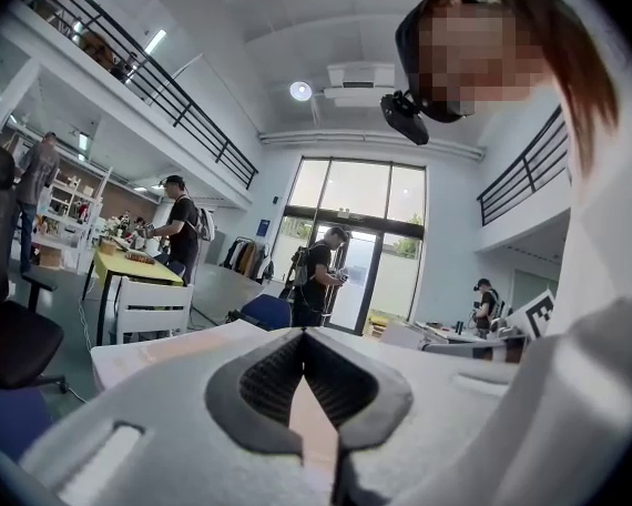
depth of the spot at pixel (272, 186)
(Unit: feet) 14.6 feet
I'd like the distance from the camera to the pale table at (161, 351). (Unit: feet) 1.1 feet
